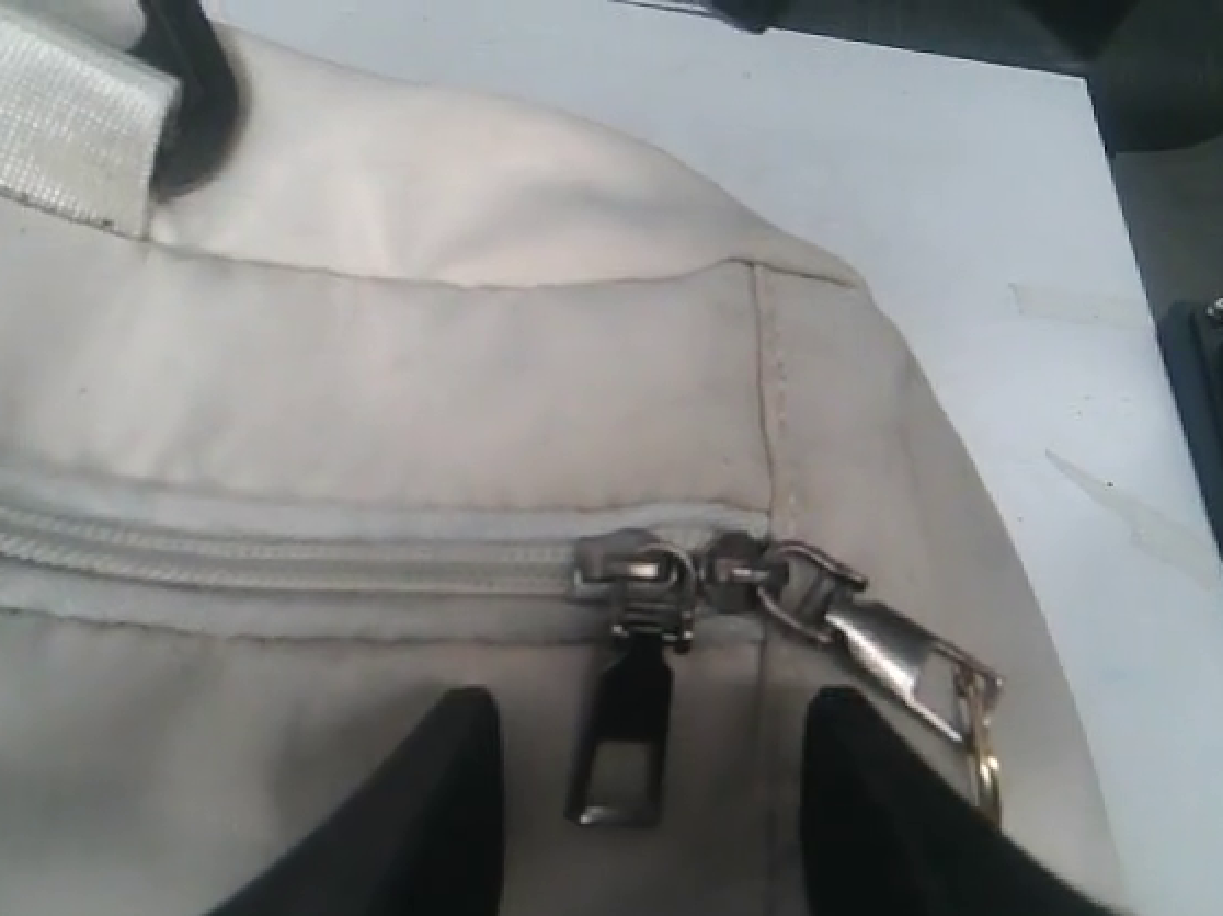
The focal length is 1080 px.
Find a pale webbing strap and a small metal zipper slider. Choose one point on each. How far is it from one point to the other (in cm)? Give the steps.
Pale webbing strap: at (55, 119), depth ~ 12.5 cm
Small metal zipper slider: at (649, 579), depth ~ 12.2 cm
Offset in the image plane ~ 8.6 cm
Depth offset = 12.5 - 12.2 = 0.3 cm
Distance = sqrt(offset in the image plane**2 + depth offset**2) = sqrt(8.6**2 + 0.3**2) = 8.6 cm
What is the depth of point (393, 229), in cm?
14.1
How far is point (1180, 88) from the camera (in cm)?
115.2
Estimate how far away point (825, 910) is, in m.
0.108
